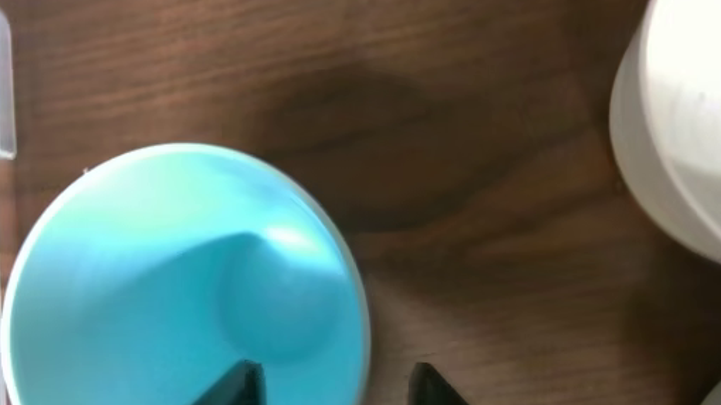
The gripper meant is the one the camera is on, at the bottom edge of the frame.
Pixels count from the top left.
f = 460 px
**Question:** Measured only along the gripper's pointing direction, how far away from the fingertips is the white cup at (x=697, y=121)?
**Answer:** About 8.4 cm

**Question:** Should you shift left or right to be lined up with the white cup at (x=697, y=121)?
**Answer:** Right

